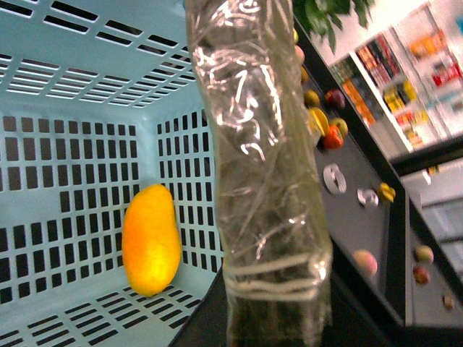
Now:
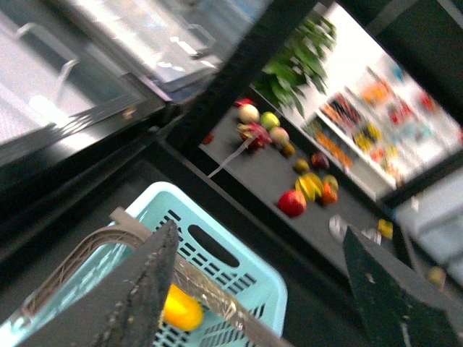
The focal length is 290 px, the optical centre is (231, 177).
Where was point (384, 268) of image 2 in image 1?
on the gripper
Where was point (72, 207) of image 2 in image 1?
out of view
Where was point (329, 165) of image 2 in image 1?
[345, 107]
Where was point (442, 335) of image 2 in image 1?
on the gripper
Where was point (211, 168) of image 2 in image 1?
hidden
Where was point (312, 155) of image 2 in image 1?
[328, 91]
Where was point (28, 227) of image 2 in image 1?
out of view
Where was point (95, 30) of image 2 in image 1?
out of view
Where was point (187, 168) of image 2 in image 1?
hidden
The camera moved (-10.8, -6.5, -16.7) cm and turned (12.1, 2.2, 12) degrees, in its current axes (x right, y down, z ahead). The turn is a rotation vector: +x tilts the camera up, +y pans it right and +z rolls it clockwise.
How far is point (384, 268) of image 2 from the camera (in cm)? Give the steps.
Match in image 1: it moves with the camera, so can't triangulate
Depth by eye ≈ 7.8 cm
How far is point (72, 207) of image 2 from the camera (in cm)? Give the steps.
Match in image 1: out of view, so can't triangulate
Depth by eye ≈ 48.4 cm
